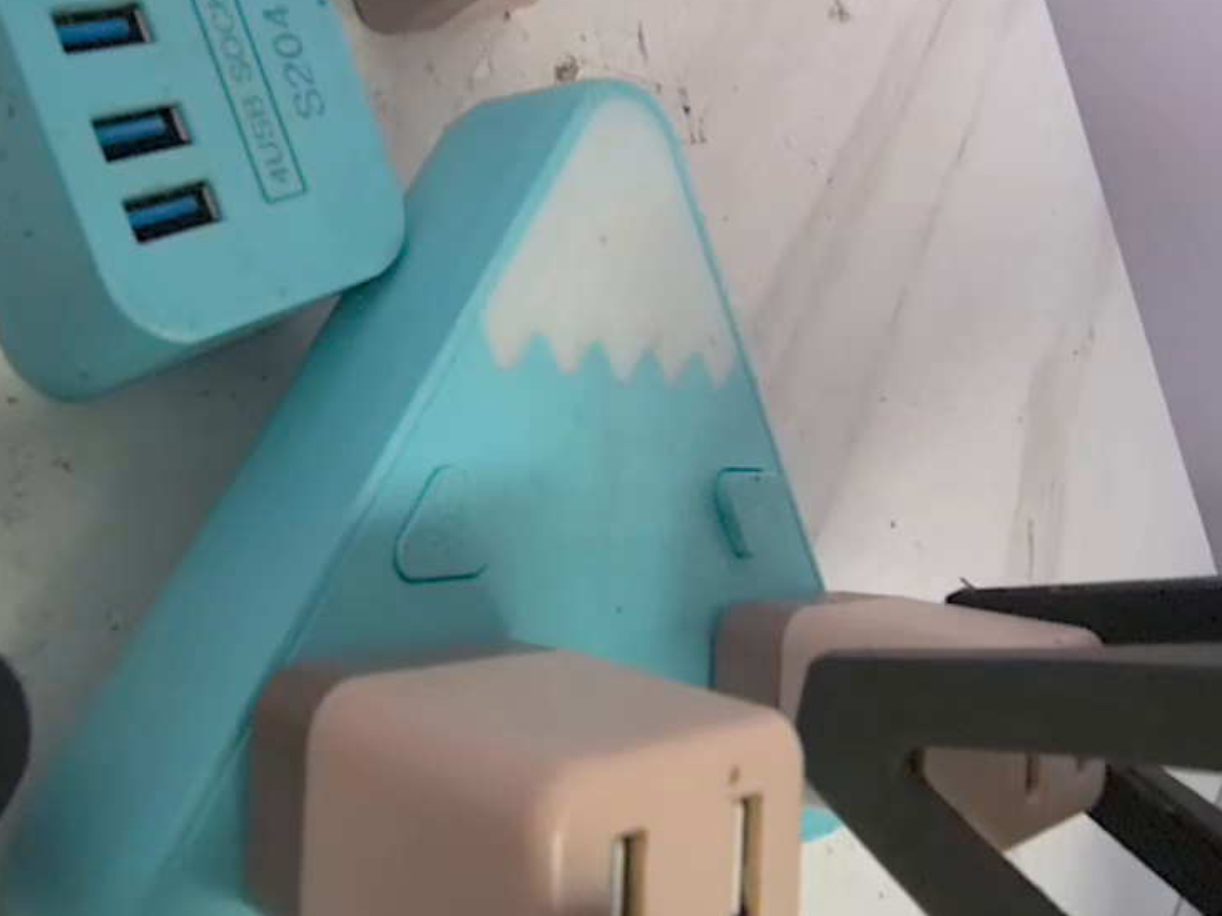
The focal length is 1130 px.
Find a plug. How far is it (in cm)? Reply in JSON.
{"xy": [520, 816], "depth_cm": 9.3}
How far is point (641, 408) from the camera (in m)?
0.168
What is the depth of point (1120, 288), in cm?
46.9
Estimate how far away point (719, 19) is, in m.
0.291
